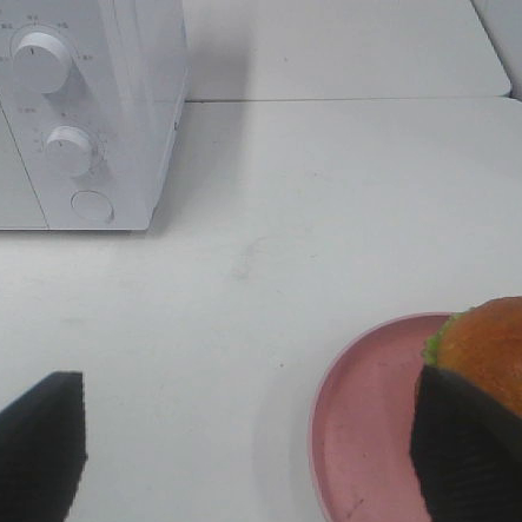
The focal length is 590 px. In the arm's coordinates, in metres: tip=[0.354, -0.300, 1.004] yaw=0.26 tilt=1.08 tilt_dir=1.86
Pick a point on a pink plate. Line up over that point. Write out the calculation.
Pink plate: pixel (367, 448)
Where the gripper would land: below the image
Error right in the image ≈ 0.073 m
Error up in the image ≈ 0.110 m
Image right, in the arm's axes = (cos(yaw), sin(yaw)) = (cos(0.26), sin(0.26)) = (0.966, 0.257)
Image up, in the arm's axes = (-sin(yaw), cos(yaw)) = (-0.257, 0.966)
Move = error right × image right + error up × image up = 0.073 × (0.966, 0.257) + 0.110 × (-0.257, 0.966) = (0.042, 0.125) m
Target = tip + move = (0.354, -0.300) + (0.042, 0.125) = (0.396, -0.175) m
Length of the move = √(0.042² + 0.125²) = 0.132 m
Already lined up (within 0.02 m)? 0.132 ≥ 0.02, so no
